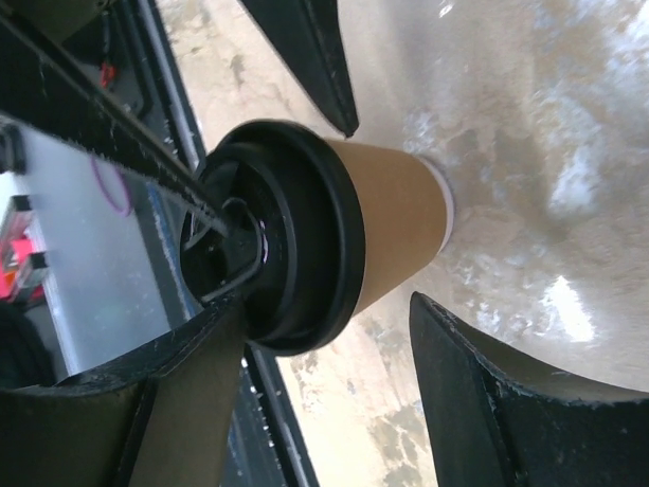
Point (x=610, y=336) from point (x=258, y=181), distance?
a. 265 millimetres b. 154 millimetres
b. 154 millimetres

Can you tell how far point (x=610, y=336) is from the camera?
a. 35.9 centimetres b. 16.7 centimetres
b. 16.7 centimetres

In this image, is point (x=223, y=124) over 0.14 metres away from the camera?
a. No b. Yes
b. Yes

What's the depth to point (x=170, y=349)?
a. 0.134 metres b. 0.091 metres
b. 0.091 metres

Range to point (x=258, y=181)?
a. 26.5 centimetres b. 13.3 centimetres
b. 13.3 centimetres

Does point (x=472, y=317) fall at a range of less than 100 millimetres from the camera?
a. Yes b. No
b. No

